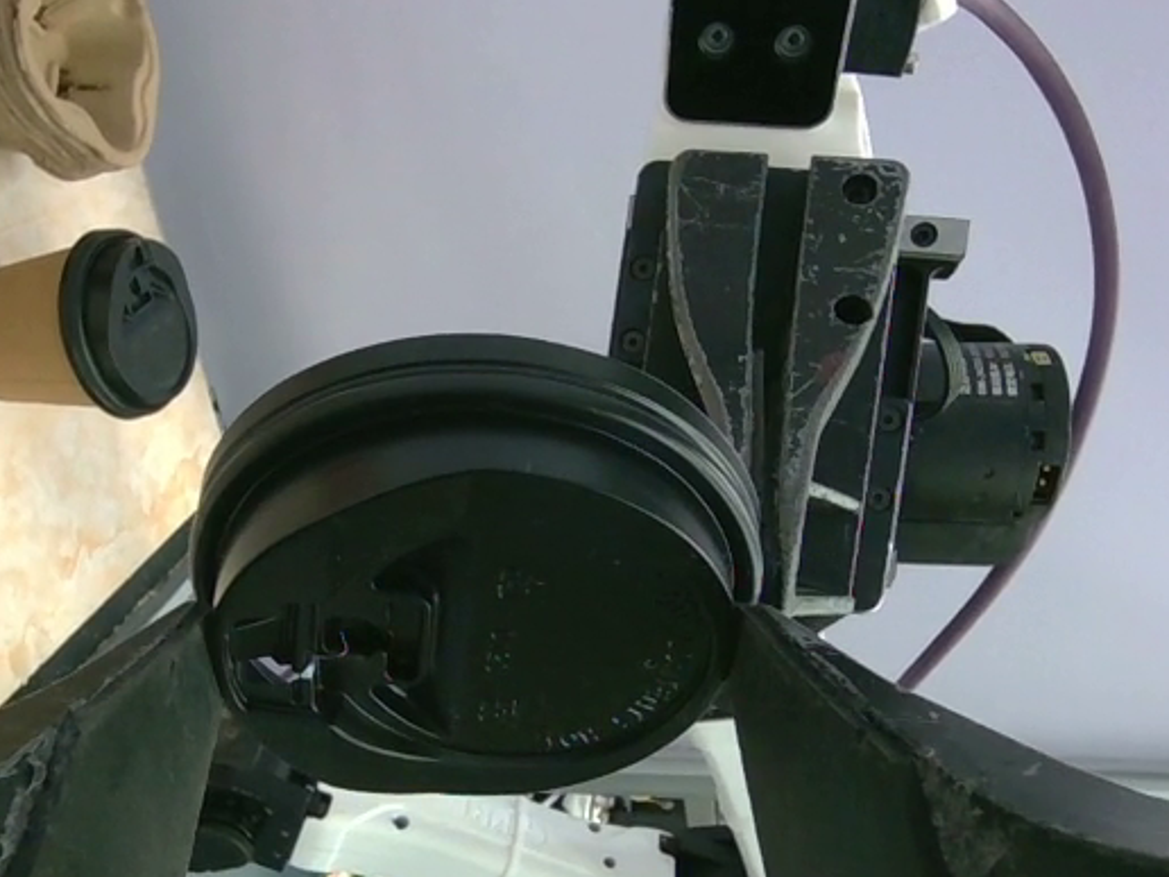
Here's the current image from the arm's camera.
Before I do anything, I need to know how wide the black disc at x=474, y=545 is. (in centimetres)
7.9 cm.
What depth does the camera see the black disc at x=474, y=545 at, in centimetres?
12.7 cm.
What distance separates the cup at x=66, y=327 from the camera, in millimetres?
433 mm.
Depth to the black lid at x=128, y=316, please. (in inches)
17.8 in.
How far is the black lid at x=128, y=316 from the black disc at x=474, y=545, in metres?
0.375 m.
